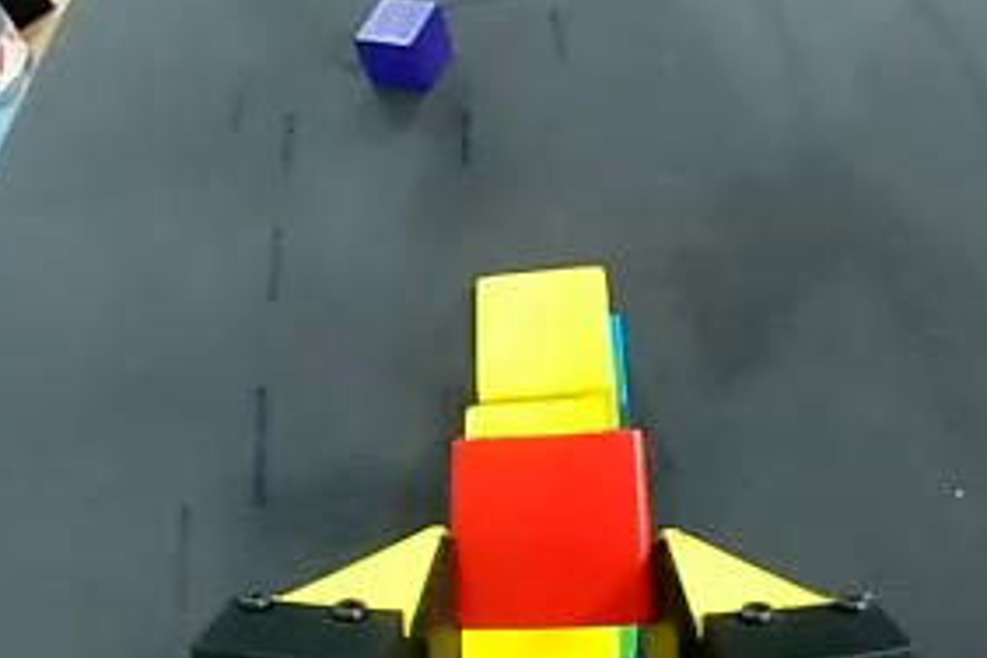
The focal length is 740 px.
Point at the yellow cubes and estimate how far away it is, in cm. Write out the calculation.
Location: (544, 330)
Endpoints: (477, 336), (610, 336)
Size in the image = 610 − 477 = 133 px
True size ≈ 3.0 cm
Distance from the camera = focal length × true size / size in the image = 740 × 3.0 / 133 = 16.7 cm
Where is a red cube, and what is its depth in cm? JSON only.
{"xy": [554, 526], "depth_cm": 10.7}
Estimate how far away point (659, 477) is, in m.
0.23
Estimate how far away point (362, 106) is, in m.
0.33
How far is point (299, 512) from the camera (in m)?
0.24
